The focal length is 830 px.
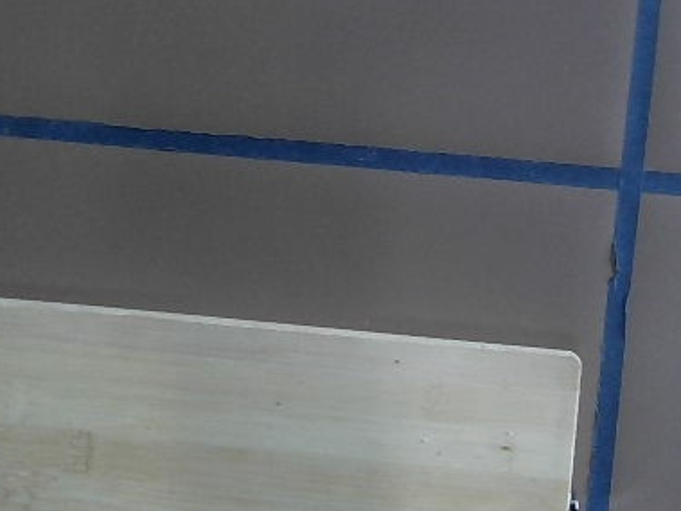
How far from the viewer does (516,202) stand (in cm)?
37.5

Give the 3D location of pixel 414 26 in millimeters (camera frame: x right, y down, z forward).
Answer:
(34, -106, 380)

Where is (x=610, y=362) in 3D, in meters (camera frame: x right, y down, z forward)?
(0.123, 0.049, 0.371)

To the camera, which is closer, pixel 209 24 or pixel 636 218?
pixel 636 218

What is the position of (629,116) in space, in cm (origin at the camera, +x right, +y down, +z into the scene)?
(13.2, -6.4, 36.8)

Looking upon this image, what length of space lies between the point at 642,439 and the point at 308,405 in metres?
0.15

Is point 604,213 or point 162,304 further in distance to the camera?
point 162,304

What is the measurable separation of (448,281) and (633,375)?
0.313ft

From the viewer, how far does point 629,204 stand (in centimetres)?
36.8

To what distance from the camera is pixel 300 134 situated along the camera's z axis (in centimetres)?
38.8

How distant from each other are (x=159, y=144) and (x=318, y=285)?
9.9 centimetres

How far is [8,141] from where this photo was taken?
0.41 metres

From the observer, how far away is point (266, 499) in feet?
1.25

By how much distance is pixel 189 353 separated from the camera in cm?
38.4

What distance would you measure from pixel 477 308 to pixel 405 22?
0.446 ft

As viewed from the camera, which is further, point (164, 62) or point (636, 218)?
point (164, 62)

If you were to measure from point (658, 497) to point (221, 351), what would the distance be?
21.0cm

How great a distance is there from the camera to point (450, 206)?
0.38 m

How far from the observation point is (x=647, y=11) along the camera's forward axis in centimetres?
36.5

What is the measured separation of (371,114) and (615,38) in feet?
0.39

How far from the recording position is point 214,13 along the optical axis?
0.39m
